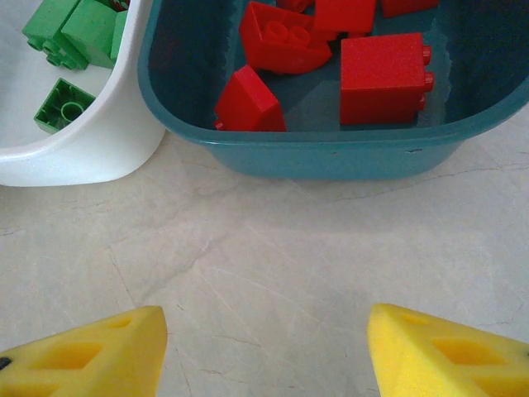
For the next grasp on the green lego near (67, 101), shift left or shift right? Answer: Left, that's it.
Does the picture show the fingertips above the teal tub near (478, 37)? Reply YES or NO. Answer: NO.
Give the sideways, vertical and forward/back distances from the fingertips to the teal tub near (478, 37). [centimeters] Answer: Approximately 10.5cm to the right, 7.4cm up and 11.0cm forward.
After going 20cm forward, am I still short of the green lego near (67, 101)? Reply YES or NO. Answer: NO
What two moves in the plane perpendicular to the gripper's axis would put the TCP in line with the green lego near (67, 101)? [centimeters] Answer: The alignment correction needed for the green lego near (67, 101) in the gripper's own frame is 12.6cm to the left and 3.8cm up.
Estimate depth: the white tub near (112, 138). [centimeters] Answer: About 16.4cm.
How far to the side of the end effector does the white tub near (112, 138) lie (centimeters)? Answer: 7.7cm to the left to line up with the white tub near (112, 138).
